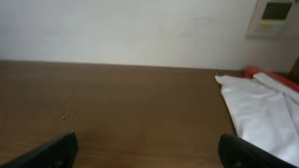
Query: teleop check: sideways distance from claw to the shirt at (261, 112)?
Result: right by 281 millimeters
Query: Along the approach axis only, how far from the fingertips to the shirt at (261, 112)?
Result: about 240 millimeters
